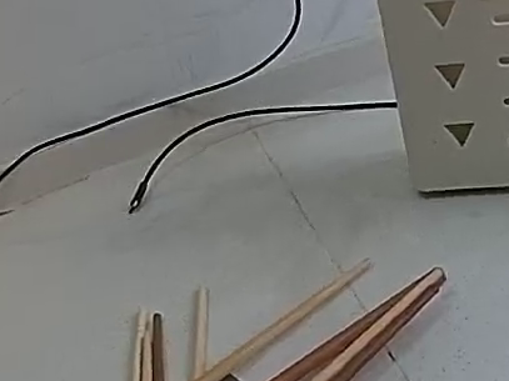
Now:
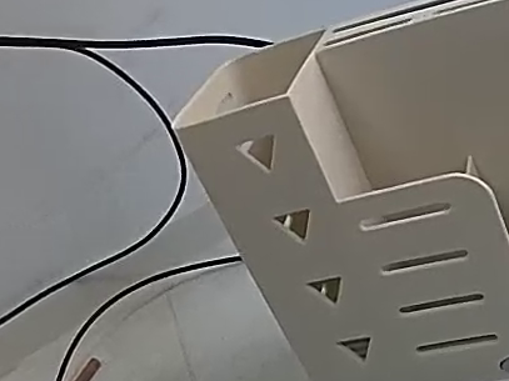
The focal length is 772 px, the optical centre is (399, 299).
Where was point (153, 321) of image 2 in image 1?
[237, 146]
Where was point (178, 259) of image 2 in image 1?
[268, 101]
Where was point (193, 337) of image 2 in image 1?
[279, 156]
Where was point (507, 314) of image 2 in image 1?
out of view
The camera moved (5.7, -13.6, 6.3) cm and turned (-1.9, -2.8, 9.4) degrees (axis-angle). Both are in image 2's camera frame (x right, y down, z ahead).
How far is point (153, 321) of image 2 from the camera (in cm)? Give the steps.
Same point in image 1: (237, 146)
Lens distortion: too large to triangulate
Depth by eye ~ 53.3 cm
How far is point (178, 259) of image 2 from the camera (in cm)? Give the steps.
Same point in image 1: (268, 101)
Lens distortion: too large to triangulate
Depth by eye ~ 57.5 cm
